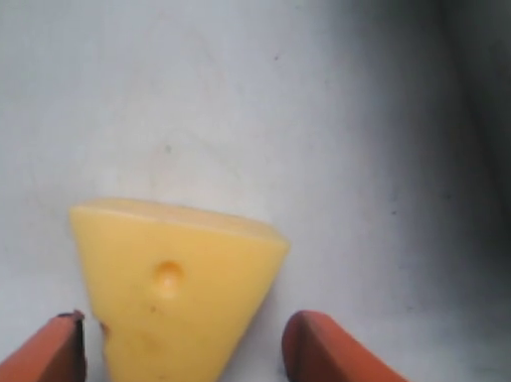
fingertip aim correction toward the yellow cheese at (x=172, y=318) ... left 0.004 m, then up 0.012 m
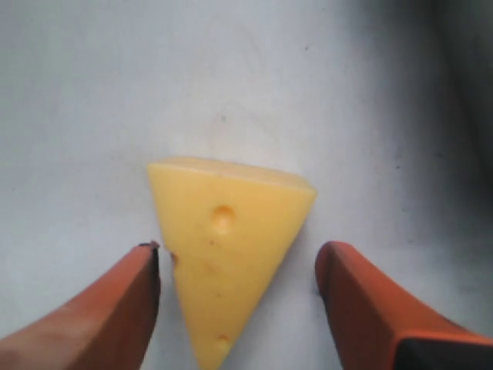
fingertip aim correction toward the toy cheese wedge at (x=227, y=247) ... left 0.005 m, then up 0.011 m
